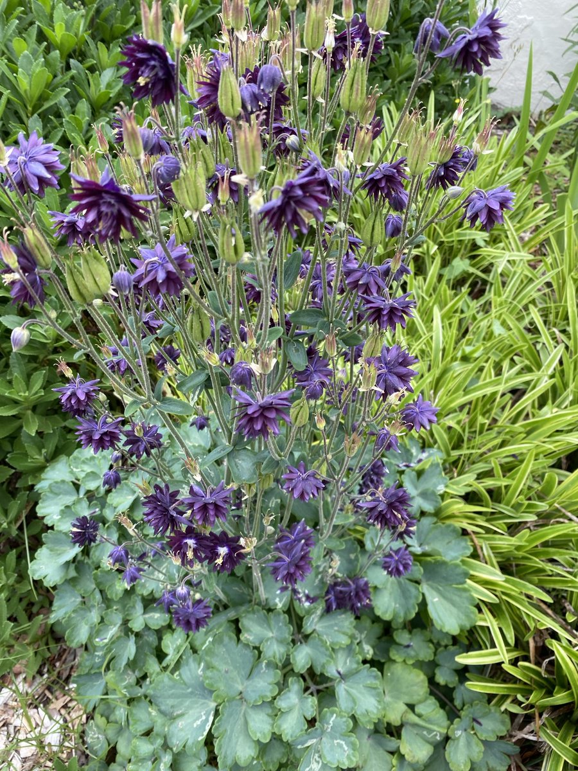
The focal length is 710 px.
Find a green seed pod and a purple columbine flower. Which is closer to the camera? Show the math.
Green seed pod: at (354, 87), depth: about 41.5 cm
Purple columbine flower: at (108, 207), depth: about 35.5 cm
Depths: 35.5 < 41.5
Closer: purple columbine flower
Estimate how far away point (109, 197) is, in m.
0.353
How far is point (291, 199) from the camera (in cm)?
34.0
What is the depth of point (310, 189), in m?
0.340
